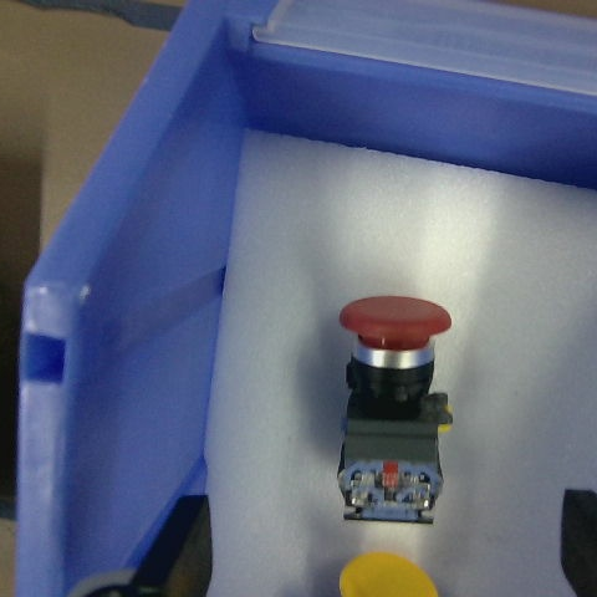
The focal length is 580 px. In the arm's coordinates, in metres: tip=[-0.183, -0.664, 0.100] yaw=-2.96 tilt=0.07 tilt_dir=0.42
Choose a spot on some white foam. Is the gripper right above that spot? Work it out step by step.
White foam: at (564, 285)
Going straight down, the gripper lands at: (382, 449)
Gap right in the picture ≈ 0.068 m
Gap up in the picture ≈ 0.054 m
Picture right, in the arm's axes = (cos(yaw), sin(yaw)) = (cos(-2.96), sin(-2.96)) = (-0.984, -0.181)
Picture up, in the arm's axes = (-sin(yaw), cos(yaw)) = (0.181, -0.984)
Move = gap right · picture right + gap up · picture up = 0.068 · (-0.984, -0.181) + 0.054 · (0.181, -0.984) = (-0.057, -0.065) m
Target = tip + move = (-0.183, -0.664) + (-0.057, -0.065) = (-0.240, -0.729) m
Distance to move = √((-0.057)² + (-0.065)²) = 0.086 m
Lined up (within 0.02 m)? 0.086 ≥ 0.02, so no
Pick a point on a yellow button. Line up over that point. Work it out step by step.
Yellow button: at (372, 575)
Going straight down, the gripper lands at: (382, 449)
Gap right in the picture ≈ -0.005 m
Gap up in the picture ≈ -0.060 m
Picture right, in the arm's axes = (cos(yaw), sin(yaw)) = (cos(-2.96), sin(-2.96)) = (-0.984, -0.181)
Picture up, in the arm's axes = (-sin(yaw), cos(yaw)) = (0.181, -0.984)
Move = gap right · picture right + gap up · picture up = -0.005 · (-0.984, -0.181) + (-0.060) · (0.181, -0.984) = (-0.006, 0.060) m
Target = tip + move = (-0.183, -0.664) + (-0.006, 0.060) = (-0.189, -0.604) m
Distance to move = √((-0.006)² + 0.060²) = 0.060 m
Lined up to begin with (within 0.02 m)? 0.060 ≥ 0.02, so no
